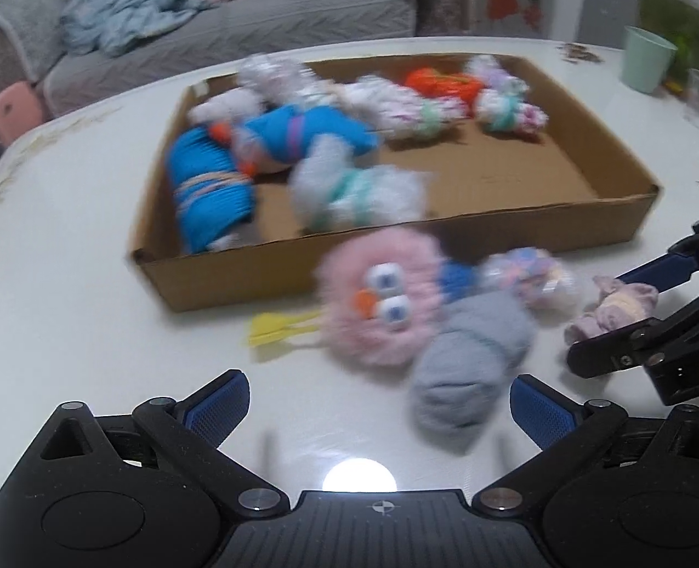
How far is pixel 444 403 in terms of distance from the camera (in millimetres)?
159

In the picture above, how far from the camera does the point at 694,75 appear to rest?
1.079ft

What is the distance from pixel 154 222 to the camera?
0.21 metres

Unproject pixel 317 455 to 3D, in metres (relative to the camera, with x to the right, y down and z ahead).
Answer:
(-0.015, 0.075, 0.168)

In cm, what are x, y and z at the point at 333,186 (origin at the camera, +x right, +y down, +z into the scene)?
(-0.9, -5.3, 21.9)

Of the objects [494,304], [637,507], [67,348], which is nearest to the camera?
[637,507]

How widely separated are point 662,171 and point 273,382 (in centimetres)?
37.7

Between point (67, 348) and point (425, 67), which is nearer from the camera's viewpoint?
point (67, 348)

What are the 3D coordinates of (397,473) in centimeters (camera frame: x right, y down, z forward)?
(1.9, 8.1, 16.1)

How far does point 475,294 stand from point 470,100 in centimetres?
20.8

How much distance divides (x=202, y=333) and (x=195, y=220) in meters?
0.06

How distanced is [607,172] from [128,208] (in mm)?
367

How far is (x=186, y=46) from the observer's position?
0.91 meters

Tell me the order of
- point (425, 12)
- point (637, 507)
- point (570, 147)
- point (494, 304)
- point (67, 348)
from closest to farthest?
point (637, 507), point (494, 304), point (67, 348), point (570, 147), point (425, 12)

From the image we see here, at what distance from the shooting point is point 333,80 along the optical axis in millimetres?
342

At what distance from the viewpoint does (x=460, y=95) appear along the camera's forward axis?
31.2cm

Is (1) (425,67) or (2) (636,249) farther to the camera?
(1) (425,67)

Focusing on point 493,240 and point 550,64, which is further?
point 550,64

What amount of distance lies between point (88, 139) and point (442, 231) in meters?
0.41

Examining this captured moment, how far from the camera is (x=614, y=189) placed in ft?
0.81

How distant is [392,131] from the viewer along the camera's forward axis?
0.29 meters

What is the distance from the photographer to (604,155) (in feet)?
0.83

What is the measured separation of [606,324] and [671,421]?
0.10 metres
